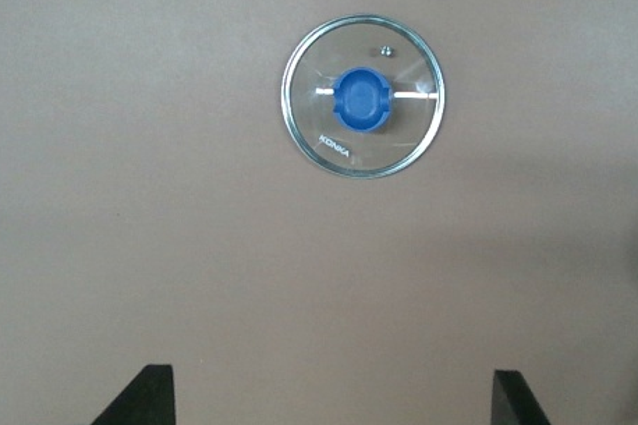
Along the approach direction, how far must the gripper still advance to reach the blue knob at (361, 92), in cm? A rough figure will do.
37
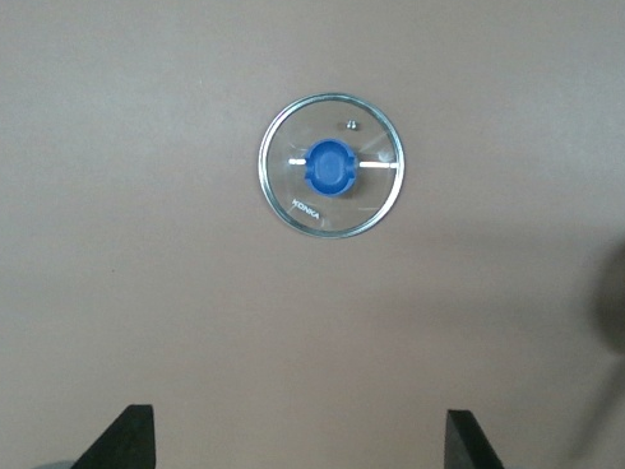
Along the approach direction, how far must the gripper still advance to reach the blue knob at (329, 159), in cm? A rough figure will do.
38
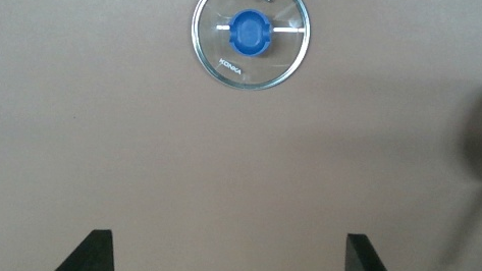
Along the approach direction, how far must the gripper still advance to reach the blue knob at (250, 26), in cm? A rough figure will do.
37
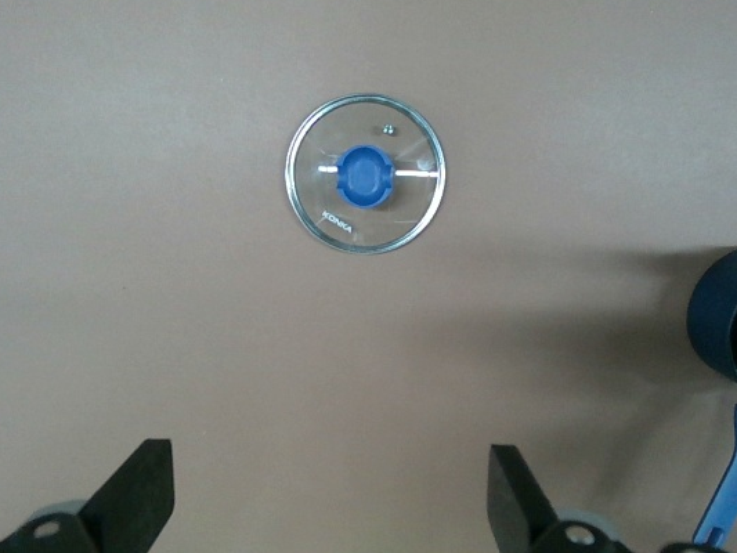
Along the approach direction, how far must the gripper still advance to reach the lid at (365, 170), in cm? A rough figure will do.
38
